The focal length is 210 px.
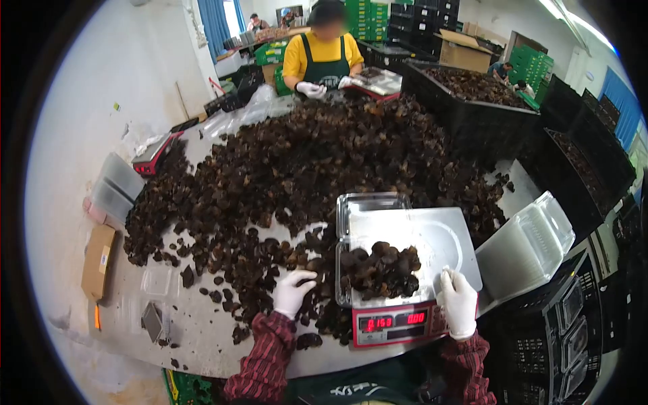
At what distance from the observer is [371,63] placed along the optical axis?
3.891 ft

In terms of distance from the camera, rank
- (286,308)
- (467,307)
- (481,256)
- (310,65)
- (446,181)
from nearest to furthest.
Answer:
(467,307) → (286,308) → (481,256) → (446,181) → (310,65)

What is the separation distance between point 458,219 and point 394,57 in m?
1.097

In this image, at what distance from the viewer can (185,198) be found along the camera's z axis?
0.638 meters

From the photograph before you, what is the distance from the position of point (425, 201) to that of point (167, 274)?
861 millimetres

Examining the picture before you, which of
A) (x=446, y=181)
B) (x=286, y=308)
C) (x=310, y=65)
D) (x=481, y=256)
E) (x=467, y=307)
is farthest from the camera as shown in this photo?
(x=310, y=65)

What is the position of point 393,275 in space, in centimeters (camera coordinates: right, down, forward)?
(9.7, 11.8, 37.4)

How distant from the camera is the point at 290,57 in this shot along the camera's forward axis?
887 millimetres

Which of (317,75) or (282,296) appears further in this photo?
(317,75)

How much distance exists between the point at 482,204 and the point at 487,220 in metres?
0.070

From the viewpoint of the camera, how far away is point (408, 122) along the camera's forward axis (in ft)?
1.728

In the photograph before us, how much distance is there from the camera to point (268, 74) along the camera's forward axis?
2.247 m

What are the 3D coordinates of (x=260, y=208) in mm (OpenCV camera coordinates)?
(-256, -15, 612)

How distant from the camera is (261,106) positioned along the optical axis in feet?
3.136

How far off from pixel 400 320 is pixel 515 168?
885 millimetres

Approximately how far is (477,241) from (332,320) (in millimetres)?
465

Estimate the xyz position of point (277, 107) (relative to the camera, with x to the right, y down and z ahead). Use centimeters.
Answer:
(-34.5, -55.7, 95.5)

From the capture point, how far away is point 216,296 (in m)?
0.471

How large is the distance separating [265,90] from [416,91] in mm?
2239

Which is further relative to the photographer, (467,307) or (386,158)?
(386,158)

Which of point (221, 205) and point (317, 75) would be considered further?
point (317, 75)

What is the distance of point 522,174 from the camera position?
68.9 centimetres

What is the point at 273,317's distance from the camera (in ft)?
1.214
